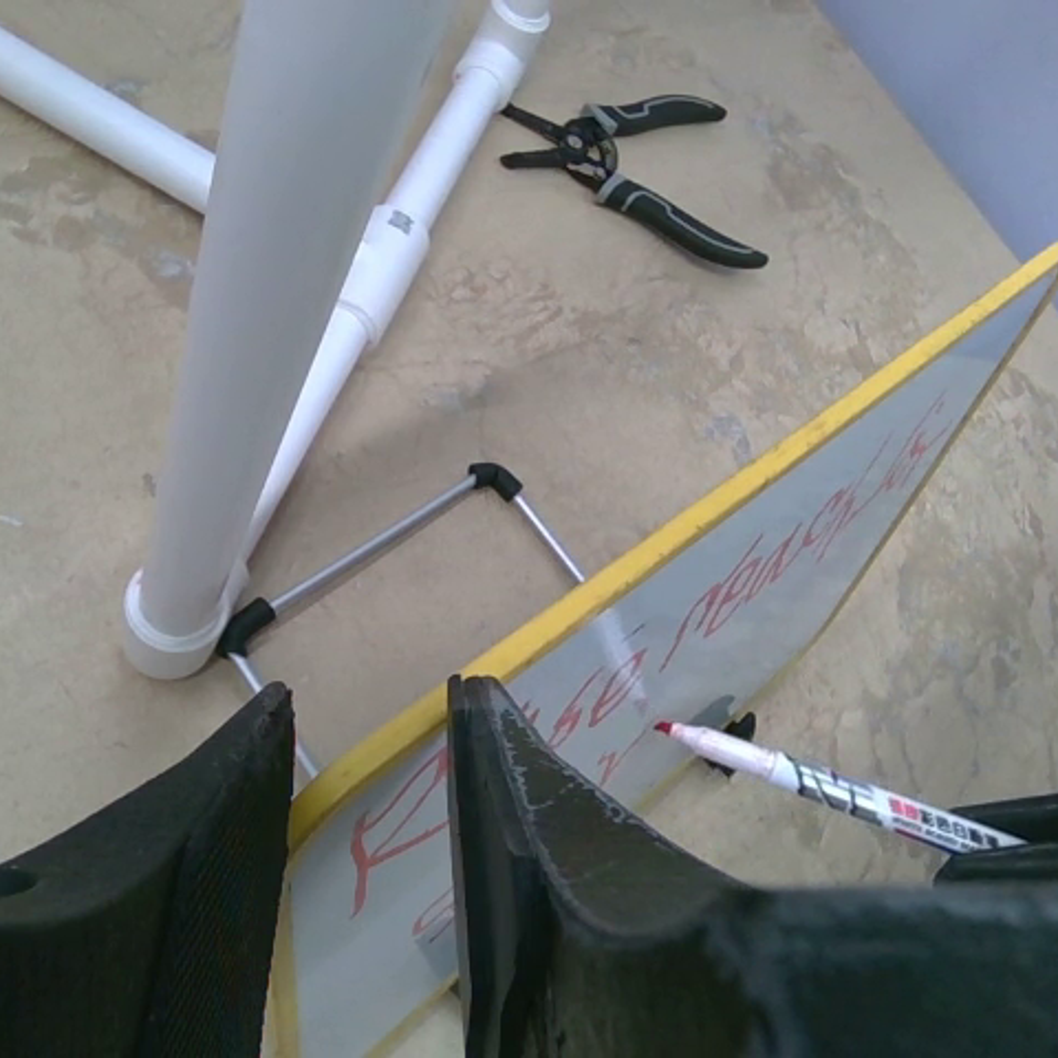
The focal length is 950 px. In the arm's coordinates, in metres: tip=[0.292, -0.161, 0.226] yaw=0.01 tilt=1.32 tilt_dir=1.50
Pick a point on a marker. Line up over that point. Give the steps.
Marker: at (878, 805)
Spot straight below the gripper: (382, 695)
Gap right in the image ≈ 0.161 m
Gap up in the image ≈ 0.005 m (as if seen from straight overhead; perspective puts the point's pixel below the landing spot)
Image right, in the arm's axes = (cos(yaw), sin(yaw)) = (cos(0.01), sin(0.01)) = (1.000, 0.010)
Image up, in the arm's axes = (-sin(yaw), cos(yaw)) = (-0.010, 1.000)
Move = gap right × image right + gap up × image up = 0.161 × (1.000, 0.010) + 0.005 × (-0.010, 1.000) = (0.161, 0.007) m
Target = tip + move = (0.292, -0.161) + (0.161, 0.007) = (0.453, -0.154) m
Distance to move = √(0.161² + 0.007²) = 0.161 m
Already lined up (within 0.02 m)? 0.161 ≥ 0.02, so no
